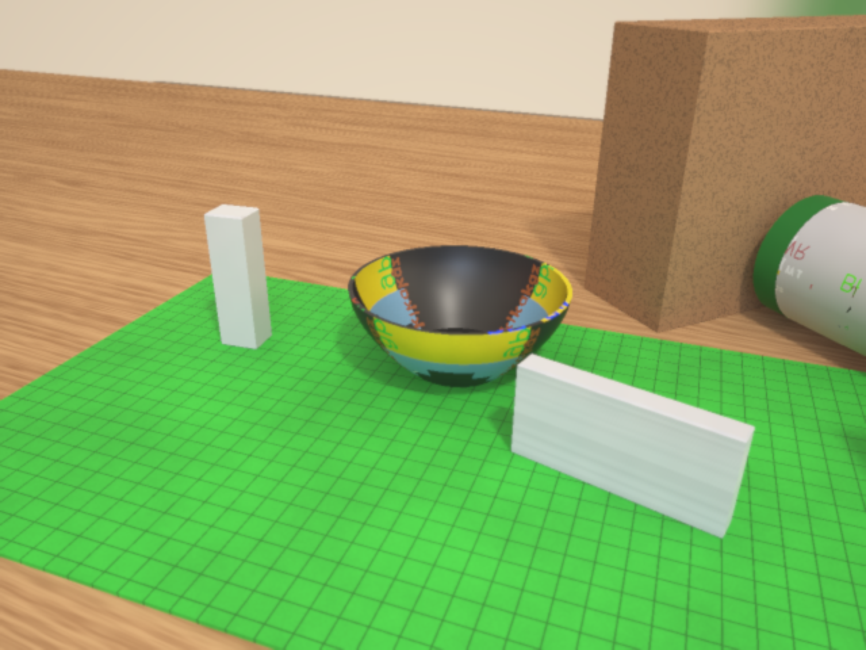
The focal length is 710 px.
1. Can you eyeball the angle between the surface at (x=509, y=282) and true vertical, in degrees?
28
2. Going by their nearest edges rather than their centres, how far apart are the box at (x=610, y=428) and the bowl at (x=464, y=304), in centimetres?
1.7
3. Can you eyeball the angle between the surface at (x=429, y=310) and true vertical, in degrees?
42
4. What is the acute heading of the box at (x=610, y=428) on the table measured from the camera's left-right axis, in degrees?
35
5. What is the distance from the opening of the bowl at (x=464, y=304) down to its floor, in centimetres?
3.6
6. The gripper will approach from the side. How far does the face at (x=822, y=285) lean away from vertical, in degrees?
6
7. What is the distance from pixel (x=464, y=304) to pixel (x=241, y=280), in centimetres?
11.2
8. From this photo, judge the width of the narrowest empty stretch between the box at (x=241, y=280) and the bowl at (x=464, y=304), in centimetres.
4.7
